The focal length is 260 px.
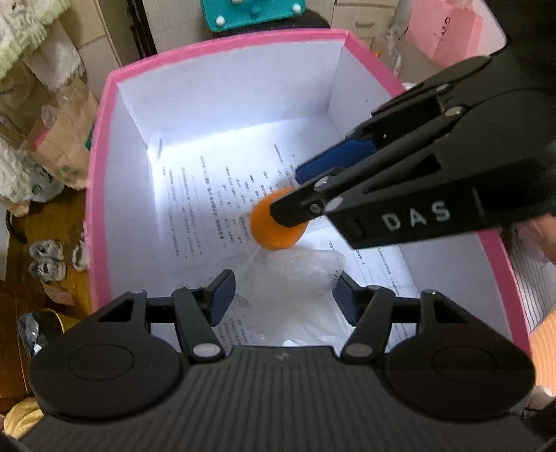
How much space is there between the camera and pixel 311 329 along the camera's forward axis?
0.184m

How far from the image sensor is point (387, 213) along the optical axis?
0.068 metres

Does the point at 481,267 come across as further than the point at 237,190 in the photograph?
No

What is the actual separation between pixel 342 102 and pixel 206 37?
787 millimetres

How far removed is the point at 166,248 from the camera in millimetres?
205

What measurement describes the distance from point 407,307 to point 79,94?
1.033m

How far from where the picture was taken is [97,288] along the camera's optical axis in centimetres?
9.0

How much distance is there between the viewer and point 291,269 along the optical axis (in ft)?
0.652

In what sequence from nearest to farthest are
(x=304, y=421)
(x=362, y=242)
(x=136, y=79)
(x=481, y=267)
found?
(x=304, y=421), (x=362, y=242), (x=481, y=267), (x=136, y=79)

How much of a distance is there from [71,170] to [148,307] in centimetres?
91.2

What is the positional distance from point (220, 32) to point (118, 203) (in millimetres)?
714

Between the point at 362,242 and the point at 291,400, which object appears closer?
the point at 291,400

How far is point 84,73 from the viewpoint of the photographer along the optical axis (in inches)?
27.19

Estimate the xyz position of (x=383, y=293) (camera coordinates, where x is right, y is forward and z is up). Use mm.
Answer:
(40, 93, -31)

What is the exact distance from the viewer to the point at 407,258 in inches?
8.12

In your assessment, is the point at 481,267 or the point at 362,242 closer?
the point at 362,242

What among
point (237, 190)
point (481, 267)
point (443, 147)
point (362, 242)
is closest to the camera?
point (443, 147)

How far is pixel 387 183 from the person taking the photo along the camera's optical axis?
0.234ft

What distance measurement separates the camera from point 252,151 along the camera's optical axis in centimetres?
25.1

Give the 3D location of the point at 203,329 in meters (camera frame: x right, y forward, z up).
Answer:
(-0.024, 0.072, -0.036)

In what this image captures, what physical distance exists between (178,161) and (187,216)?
62mm

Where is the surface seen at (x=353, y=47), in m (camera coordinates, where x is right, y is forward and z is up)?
(0.062, 0.182, 0.143)

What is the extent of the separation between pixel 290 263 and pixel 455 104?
159mm
